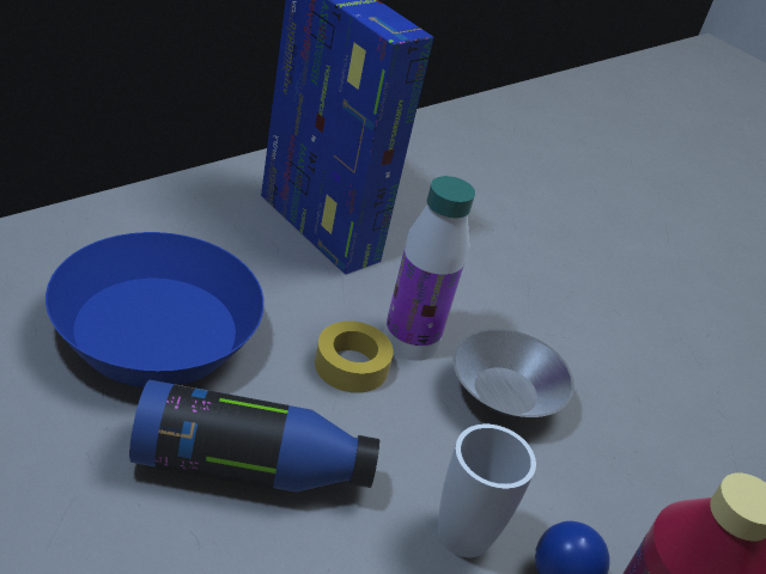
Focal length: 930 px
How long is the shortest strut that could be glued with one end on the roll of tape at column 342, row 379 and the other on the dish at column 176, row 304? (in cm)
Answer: About 4 cm
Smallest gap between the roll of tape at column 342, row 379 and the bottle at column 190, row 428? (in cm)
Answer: About 6 cm
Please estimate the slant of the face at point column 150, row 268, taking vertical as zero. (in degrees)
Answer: About 30 degrees
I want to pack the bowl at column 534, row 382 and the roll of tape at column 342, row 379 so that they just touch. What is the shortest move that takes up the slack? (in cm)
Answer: About 4 cm
